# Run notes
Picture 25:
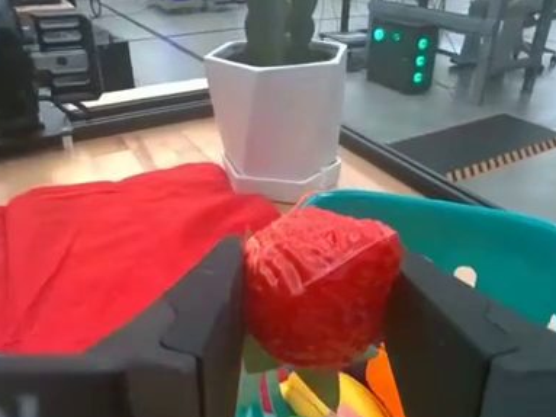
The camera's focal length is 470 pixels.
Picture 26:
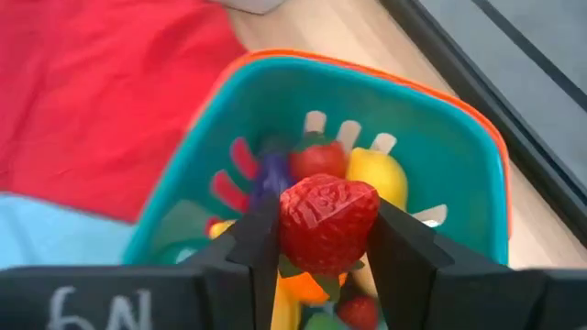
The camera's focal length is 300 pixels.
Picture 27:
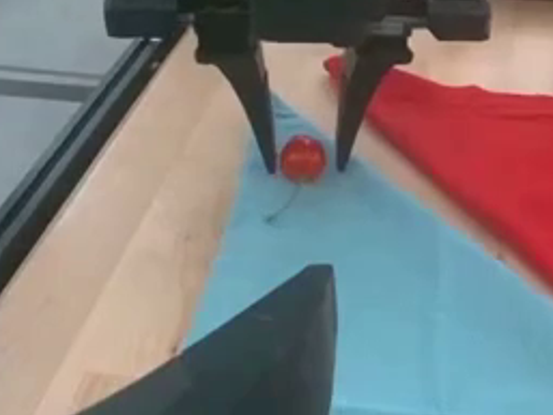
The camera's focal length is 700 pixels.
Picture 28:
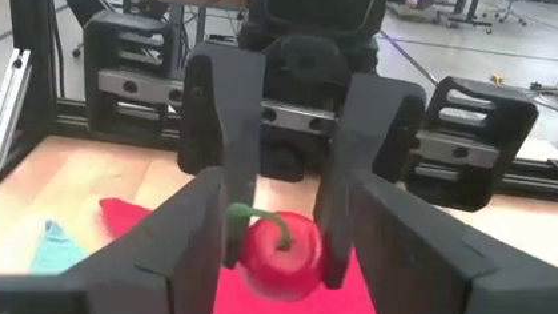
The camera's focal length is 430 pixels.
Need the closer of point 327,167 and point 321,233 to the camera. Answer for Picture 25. Point 321,233, I think.
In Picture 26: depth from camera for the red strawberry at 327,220 It's roughly 8.8 cm from the lens.
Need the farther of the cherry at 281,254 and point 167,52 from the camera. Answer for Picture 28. Point 167,52 sits farther back.
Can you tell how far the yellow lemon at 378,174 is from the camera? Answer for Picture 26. That's 21.2 cm.
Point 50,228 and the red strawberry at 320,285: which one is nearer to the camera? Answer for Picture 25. The nearer one is the red strawberry at 320,285.
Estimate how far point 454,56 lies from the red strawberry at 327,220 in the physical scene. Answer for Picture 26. The distance is about 28.1 cm.
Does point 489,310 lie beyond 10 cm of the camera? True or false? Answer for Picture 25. false
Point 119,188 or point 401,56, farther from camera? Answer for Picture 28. It would be point 401,56.
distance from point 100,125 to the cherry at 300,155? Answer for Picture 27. Just about 13.5 cm.
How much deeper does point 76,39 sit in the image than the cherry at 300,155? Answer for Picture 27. Around 181.2 cm deeper.
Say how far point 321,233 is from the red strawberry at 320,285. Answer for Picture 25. About 1.1 cm, straight-line.
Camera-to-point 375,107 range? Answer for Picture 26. That's 20.1 cm.
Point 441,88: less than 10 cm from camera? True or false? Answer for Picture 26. false
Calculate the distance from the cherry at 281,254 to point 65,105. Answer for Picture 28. Straight line: 49.5 cm.
